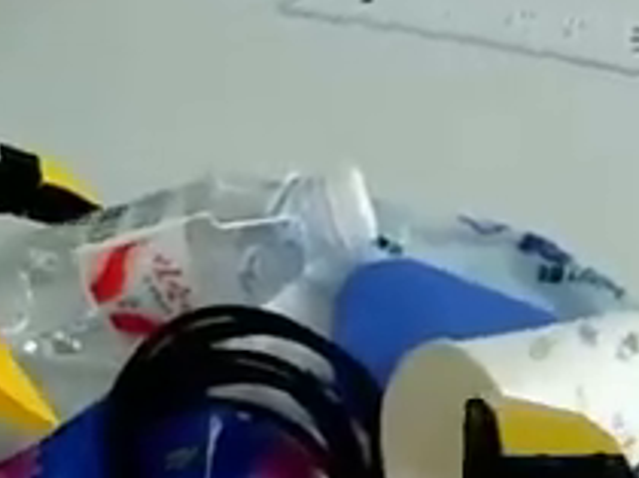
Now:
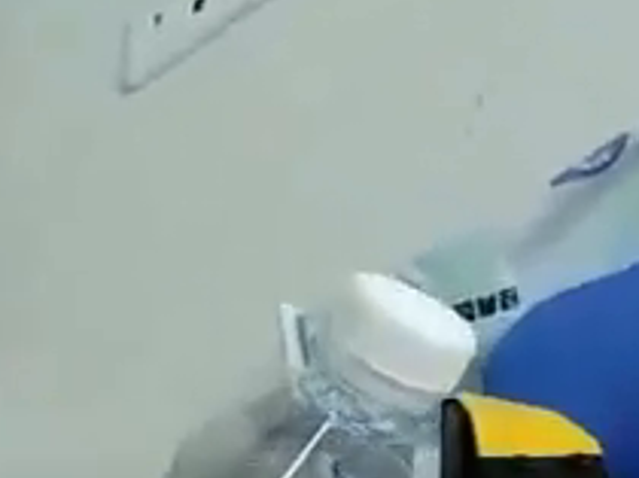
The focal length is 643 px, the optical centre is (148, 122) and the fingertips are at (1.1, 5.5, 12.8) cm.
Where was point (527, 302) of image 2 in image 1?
[405, 255]
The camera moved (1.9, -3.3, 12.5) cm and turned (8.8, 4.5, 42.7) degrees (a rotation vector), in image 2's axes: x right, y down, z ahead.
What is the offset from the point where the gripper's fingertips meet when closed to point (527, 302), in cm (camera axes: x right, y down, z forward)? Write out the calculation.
Match in image 1: (405, 255)
Lens distortion: too large to triangulate
Depth by eye ≈ 13.7 cm
Right of the camera ≈ 9.5 cm
Down from the camera ≈ 4.5 cm
From the fingertips = (right, down, depth) − fingertips = (9.5, 4.5, 13.7) − (1.1, 5.5, 12.8) = (8.4, -1.0, 0.9) cm
Would closing now pinch that exact spot? no
